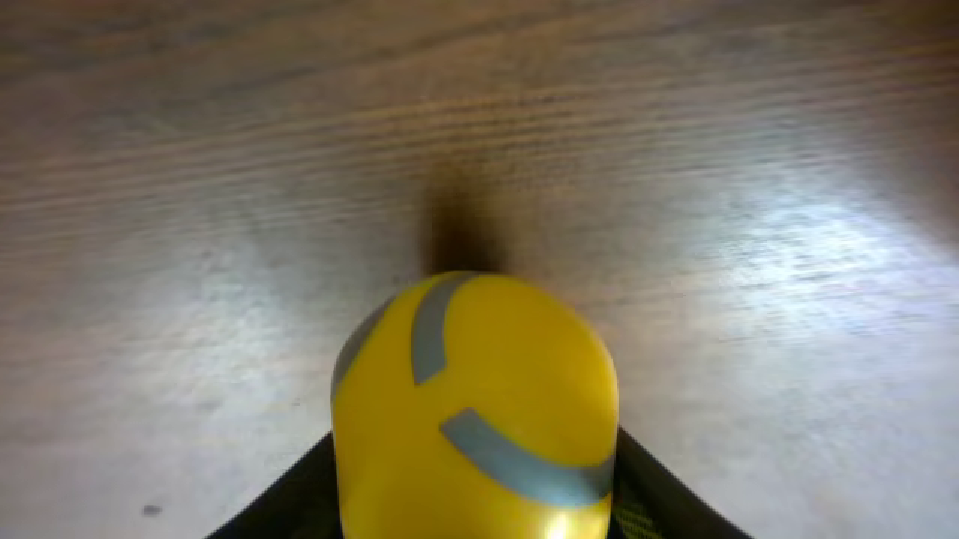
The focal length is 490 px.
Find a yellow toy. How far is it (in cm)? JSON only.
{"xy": [477, 399], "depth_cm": 7.2}
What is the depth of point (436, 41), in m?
0.09
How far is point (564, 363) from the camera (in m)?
0.08
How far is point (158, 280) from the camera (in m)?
0.12
